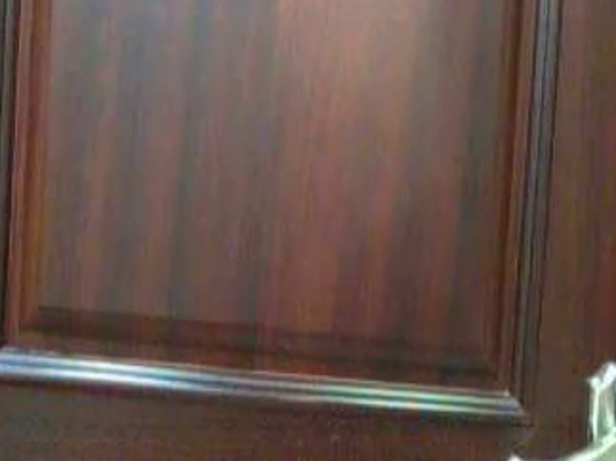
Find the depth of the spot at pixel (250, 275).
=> 49.9 cm from the camera.
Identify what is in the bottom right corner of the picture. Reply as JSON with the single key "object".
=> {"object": "part of a shiny, pale silvery-green object"}
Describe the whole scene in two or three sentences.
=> A dark brown surface with a vertical wood grain fills nearly the whole view. A recessed panel is bordered by moulding, and the strip along its lower edge catches a bright reflection. The image is rather blurry, and only a bit of something pale and shiny pokes in from one side.
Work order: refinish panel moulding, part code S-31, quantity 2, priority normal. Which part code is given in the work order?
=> S-31
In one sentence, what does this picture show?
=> It is a close-up of a dark reddish-brown wood-look panel framed by raised moulding, with part of a shiny pale object at the edge.
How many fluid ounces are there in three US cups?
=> Three US cups equal 24 US fluid ounces.
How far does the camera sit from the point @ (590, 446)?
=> About 45.8 cm.
